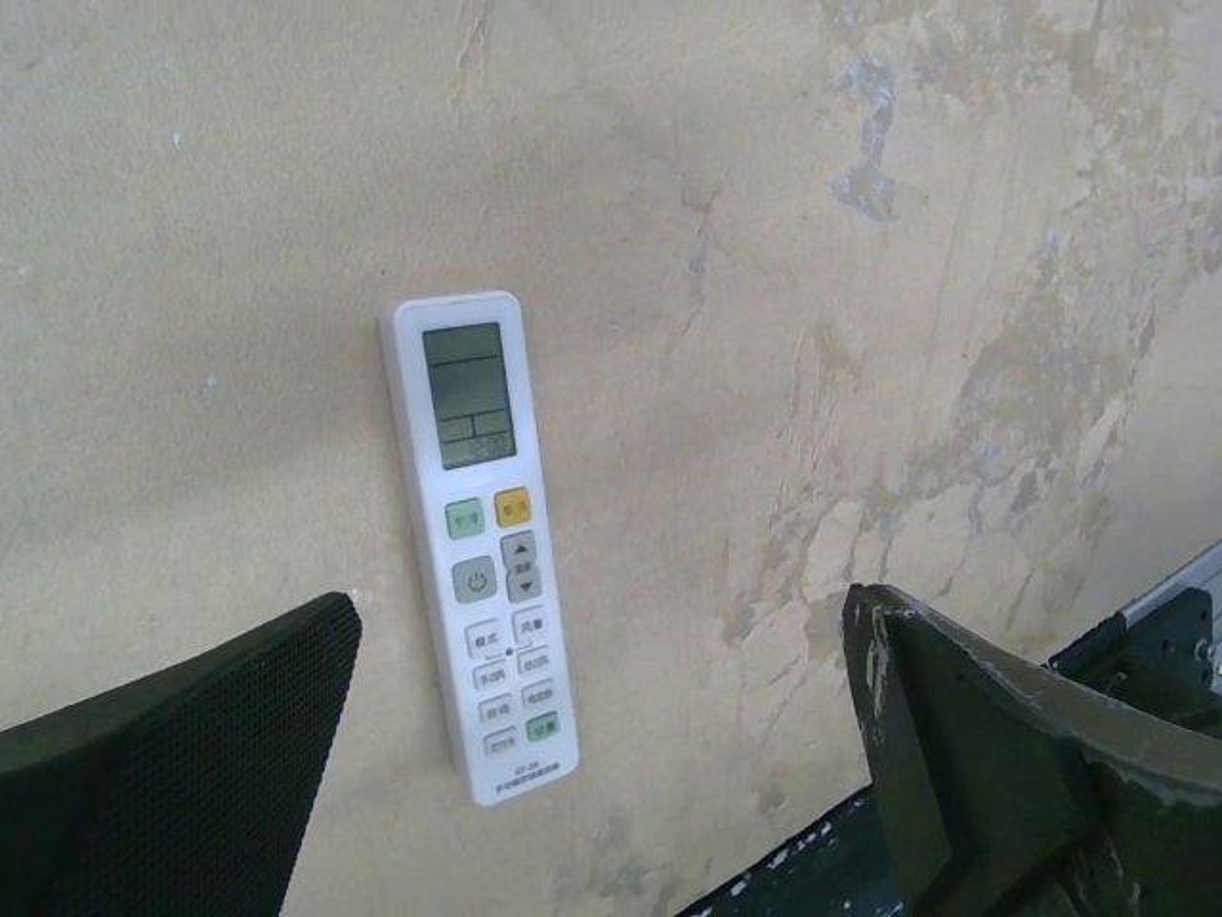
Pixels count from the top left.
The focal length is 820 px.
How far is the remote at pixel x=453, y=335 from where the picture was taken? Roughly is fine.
Relative to the camera, the remote at pixel x=453, y=335 sits at a depth of 22 centimeters.
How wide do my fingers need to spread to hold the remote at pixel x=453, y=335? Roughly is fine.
In reality, the remote at pixel x=453, y=335 is 4 centimeters wide.
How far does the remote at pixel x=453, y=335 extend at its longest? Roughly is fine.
The span of the remote at pixel x=453, y=335 along its longest direction is 15 centimeters.
